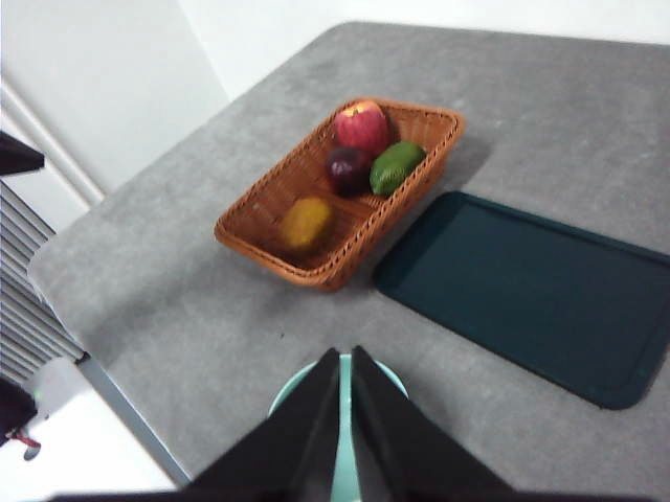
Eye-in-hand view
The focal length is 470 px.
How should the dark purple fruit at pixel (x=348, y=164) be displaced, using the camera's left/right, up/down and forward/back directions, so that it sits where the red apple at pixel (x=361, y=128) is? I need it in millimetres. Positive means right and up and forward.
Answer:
(18, 52, 31)
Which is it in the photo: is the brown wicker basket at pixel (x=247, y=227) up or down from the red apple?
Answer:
down
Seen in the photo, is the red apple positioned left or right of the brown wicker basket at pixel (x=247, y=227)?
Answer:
right
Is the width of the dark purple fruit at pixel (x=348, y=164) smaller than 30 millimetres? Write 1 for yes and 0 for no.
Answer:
0
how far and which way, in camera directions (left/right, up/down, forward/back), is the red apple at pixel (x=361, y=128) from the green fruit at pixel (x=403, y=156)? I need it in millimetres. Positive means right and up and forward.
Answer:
(-47, 45, 47)
